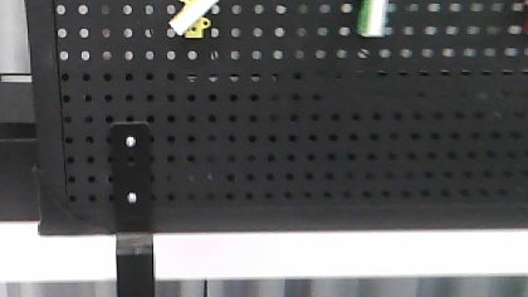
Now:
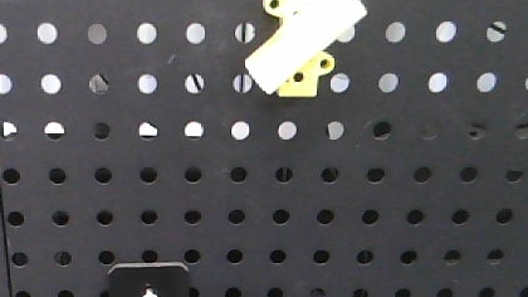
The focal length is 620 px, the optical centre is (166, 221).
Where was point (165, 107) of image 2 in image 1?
[136, 44]
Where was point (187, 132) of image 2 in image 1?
[147, 56]
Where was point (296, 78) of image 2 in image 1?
[192, 29]
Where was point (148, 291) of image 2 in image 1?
[130, 136]
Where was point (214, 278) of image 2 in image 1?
[161, 131]
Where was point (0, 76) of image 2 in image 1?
[61, 29]
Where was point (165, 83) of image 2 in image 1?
[136, 32]
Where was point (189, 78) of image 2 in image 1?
[147, 30]
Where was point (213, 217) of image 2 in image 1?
[159, 98]
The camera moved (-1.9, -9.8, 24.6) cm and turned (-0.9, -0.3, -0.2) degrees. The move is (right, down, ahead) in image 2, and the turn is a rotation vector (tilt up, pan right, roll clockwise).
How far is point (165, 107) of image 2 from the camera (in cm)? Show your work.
In image 1: (136, 44)
Lens distortion: small
Corrected for the turn = (136, 44) rotated by (0.9, 0.3, 0.2) degrees = (140, 33)
Parallax in y = 33 − 107 = -74 px
Pixels from centre = 33 − 221 = -188 px
Depth = (focal length × move down − pixels from centre × move ahead) / parallax = (620 × (-9.8) − (-188) × 24.6) / (-74) = (-6076 − (-4624.8)) / (-74) = -1451.2 / (-74) = 19.6 cm
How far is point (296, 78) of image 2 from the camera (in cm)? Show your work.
In image 1: (192, 29)
Lens distortion: small
Corrected for the turn = (192, 29) rotated by (0.9, 0.3, 0.2) degrees = (196, 18)
Parallax in x = 196 − 296 = -100 px
Pixels from centre = 196 − 166 = 30 px
Depth = (focal length × move right − pixels from centre × move ahead) / parallax = (620 × (-1.9) − 30 × 24.6) / (-100) = (-1178 − 738) / (-100) = -1916 / (-100) = 19.2 cm
